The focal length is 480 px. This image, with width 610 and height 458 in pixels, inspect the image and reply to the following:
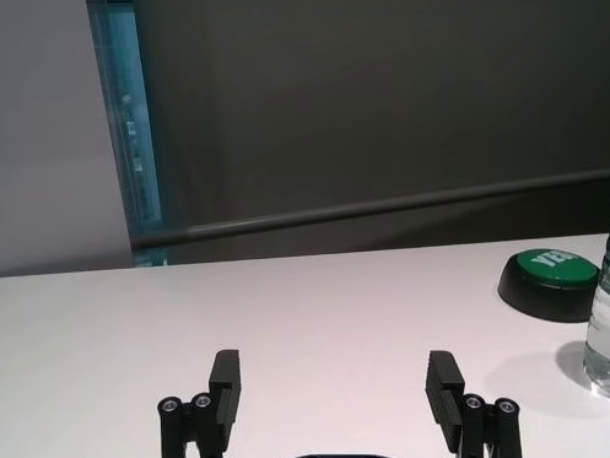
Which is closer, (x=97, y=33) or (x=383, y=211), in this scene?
(x=97, y=33)

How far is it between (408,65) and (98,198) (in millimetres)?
676

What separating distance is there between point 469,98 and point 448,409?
981mm

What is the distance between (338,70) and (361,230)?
34.8 centimetres

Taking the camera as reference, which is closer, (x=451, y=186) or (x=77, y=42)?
(x=77, y=42)

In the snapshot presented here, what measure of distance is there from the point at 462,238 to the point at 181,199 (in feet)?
2.155

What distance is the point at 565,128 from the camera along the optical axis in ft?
3.596

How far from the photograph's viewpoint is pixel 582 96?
1.078 meters

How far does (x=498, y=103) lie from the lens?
1.036 meters

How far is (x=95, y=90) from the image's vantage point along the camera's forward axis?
0.490 m

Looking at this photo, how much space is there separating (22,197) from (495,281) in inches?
19.47

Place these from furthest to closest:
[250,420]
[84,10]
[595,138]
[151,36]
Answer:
[595,138]
[151,36]
[84,10]
[250,420]

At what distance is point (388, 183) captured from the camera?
104.2cm

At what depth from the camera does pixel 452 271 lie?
19.37 inches

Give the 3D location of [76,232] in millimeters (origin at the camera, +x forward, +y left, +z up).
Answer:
(536, 254, -4)

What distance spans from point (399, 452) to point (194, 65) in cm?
76.7

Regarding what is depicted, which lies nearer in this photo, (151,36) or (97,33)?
(97,33)

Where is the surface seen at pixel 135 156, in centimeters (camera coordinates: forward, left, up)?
(91.1, 32.0, 13.7)

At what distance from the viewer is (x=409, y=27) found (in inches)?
36.68

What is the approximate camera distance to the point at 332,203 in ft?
3.366

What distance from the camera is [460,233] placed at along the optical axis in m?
1.143

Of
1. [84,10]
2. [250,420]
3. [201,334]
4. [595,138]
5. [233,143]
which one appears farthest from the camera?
[595,138]

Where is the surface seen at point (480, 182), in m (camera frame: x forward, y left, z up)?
(1.098, -0.402, 0.107)
